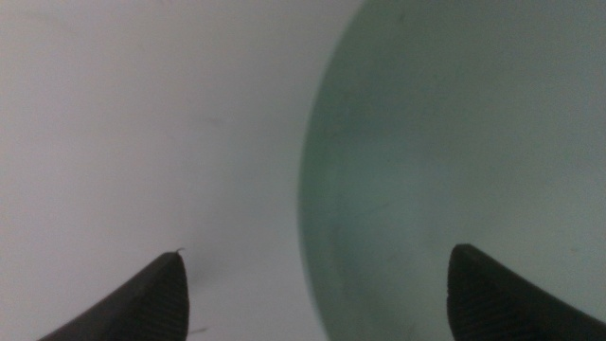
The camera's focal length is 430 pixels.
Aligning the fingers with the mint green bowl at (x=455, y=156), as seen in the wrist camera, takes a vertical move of 22 millimetres up.
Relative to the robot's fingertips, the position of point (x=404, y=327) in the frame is lower.
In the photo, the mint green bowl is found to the right of the gripper.
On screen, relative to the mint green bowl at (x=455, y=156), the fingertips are lower.
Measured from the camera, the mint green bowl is 144 millimetres away.
